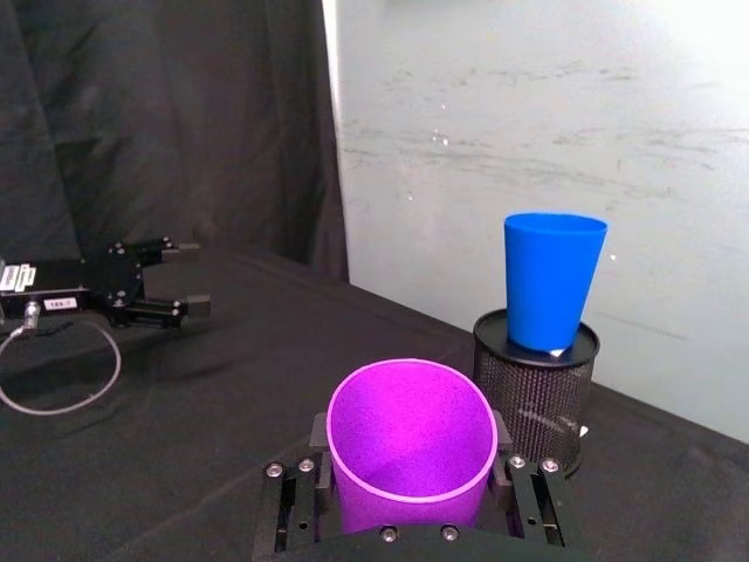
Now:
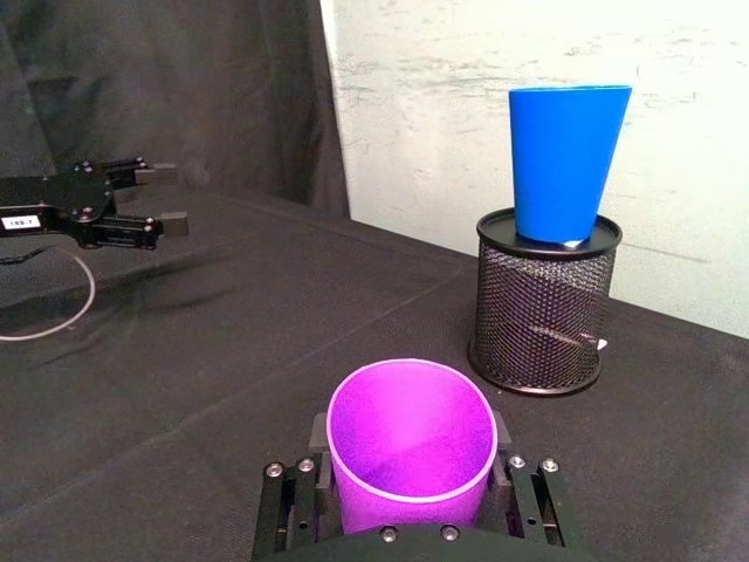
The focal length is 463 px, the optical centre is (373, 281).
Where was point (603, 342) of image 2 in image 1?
[584, 429]
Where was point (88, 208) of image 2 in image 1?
[121, 293]
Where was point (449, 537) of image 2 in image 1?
on the gripper
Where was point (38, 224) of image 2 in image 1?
[75, 305]
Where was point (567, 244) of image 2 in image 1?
[552, 352]
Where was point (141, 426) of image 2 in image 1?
[164, 503]
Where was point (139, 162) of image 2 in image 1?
[166, 242]
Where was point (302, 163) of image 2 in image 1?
[305, 219]
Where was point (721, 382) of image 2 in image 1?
[689, 474]
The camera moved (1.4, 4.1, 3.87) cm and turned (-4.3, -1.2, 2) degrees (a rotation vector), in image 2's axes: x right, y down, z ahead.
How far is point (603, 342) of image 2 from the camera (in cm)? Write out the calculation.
Same point in image 1: (584, 429)
Lens distortion: small
Without the rotation = (584, 429) rotated by (4.3, 1.2, -2) degrees = (596, 385)
Disparity in y = 385 - 342 = 43 px
Pixels from centre = 385 - 281 = 104 px
Depth = (focal length * move down - pixels from centre * move ahead) / disparity = (463 * 4.1 - 104 * 3.87) / 43 = (1898.3 - 402.48) / 43 = 1495.82 / 43 = 34.8 cm
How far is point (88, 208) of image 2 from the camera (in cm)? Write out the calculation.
Same point in image 1: (121, 293)
Lens distortion: small
Without the rotation = (121, 293) rotated by (4.3, 1.2, -2) degrees = (133, 267)
Disparity in y = 267 - 208 = 59 px
Pixels from centre = 267 - 281 = -14 px
Depth = (focal length * move down - pixels from centre * move ahead) / disparity = (463 * 4.1 - (-14) * 3.87) / 59 = (1898.3 - (-54.18)) / 59 = 1952.48 / 59 = 33.1 cm
